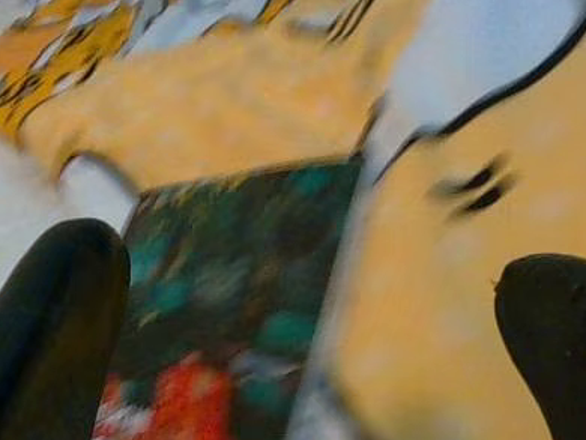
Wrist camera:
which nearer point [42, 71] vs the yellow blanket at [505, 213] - The yellow blanket at [505, 213].
